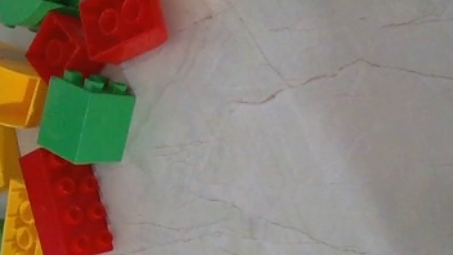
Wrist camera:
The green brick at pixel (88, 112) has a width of 4 cm.
